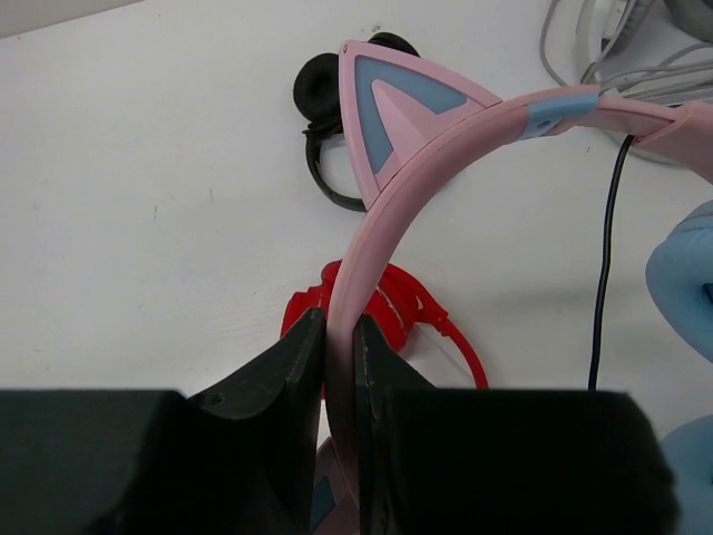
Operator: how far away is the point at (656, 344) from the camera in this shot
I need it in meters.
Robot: 0.349 meters
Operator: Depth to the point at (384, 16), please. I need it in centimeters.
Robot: 50.0 centimeters
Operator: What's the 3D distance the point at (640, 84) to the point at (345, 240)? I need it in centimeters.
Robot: 31.2 centimeters
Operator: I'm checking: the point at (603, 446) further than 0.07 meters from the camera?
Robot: no
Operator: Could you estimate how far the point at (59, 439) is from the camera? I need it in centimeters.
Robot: 3.2 centimeters
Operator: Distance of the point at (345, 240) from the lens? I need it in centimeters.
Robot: 42.1 centimeters
